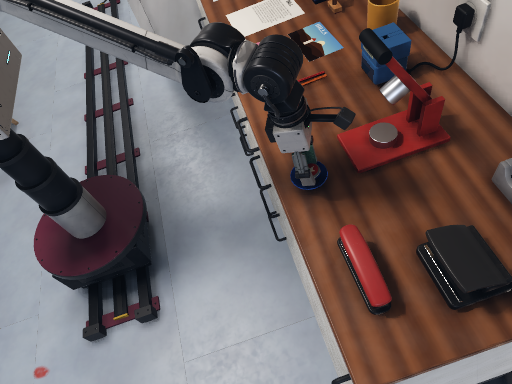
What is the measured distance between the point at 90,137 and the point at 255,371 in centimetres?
158.4

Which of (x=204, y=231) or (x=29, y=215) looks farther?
(x=29, y=215)

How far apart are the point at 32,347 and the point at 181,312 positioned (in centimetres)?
64.3

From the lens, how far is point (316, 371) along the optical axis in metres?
1.320

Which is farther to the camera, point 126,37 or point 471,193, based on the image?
point 471,193

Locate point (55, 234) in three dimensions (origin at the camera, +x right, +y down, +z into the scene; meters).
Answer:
(-0.814, 0.172, 1.559)

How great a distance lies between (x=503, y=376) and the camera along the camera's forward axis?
1204 millimetres

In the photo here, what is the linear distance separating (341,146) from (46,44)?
303.6cm

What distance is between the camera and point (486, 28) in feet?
2.534

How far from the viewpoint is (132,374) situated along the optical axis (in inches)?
56.65

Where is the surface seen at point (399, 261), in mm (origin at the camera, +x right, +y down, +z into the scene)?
(248, 120, 663)

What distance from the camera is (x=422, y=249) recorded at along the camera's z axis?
650 millimetres

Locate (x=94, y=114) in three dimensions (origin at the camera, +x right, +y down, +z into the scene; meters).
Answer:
(-0.988, -0.474, 2.349)

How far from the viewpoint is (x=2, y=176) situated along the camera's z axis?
7.301ft

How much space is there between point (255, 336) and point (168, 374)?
0.347 metres

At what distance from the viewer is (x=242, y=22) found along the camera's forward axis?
118.0 cm

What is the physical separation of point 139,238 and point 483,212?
124.8 cm

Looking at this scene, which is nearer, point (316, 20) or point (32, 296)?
point (316, 20)

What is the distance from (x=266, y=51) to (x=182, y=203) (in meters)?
1.383

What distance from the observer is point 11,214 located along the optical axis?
2037 mm

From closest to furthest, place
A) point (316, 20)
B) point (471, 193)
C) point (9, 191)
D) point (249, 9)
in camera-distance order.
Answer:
point (471, 193) < point (316, 20) < point (249, 9) < point (9, 191)

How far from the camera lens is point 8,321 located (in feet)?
5.491

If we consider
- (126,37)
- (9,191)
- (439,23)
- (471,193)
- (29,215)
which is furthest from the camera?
(9,191)
